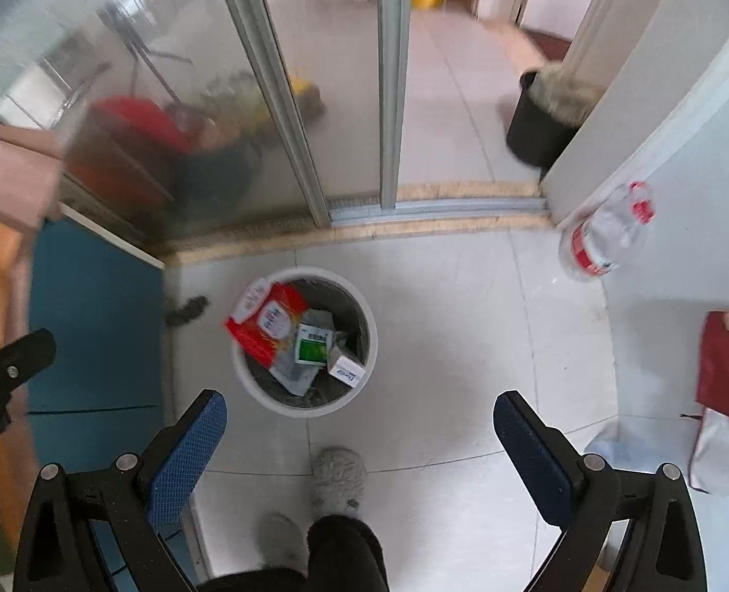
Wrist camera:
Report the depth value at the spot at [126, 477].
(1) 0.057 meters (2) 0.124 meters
(1)
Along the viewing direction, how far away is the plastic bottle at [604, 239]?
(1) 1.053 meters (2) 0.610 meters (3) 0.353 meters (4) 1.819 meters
(2)
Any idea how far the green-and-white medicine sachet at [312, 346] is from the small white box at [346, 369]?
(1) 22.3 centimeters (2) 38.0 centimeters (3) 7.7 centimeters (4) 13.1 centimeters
(4)
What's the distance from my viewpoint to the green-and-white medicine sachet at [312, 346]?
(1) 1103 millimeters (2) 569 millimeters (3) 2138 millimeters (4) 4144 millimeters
(2)
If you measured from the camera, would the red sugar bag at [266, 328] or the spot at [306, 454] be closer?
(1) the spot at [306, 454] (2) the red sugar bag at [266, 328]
(2)
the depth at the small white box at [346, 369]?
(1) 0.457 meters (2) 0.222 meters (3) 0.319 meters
(1)
